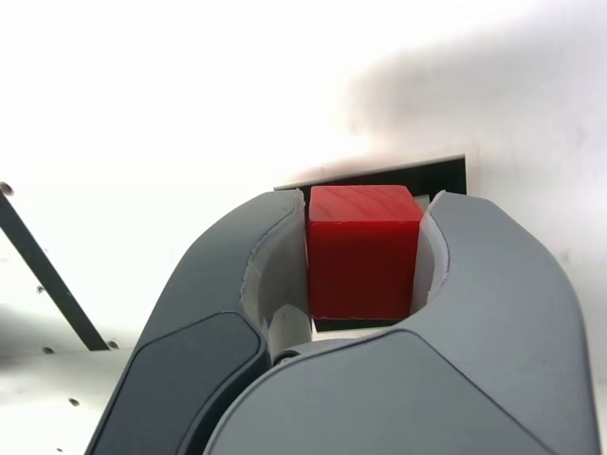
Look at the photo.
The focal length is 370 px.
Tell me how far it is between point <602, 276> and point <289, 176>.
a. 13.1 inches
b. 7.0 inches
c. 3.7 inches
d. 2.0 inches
b. 7.0 inches
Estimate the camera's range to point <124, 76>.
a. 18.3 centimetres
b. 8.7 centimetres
a. 18.3 centimetres
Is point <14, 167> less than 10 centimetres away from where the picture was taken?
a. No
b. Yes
a. No
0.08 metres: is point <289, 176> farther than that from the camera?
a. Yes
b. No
a. Yes
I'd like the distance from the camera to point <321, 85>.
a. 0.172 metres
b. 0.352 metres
a. 0.172 metres
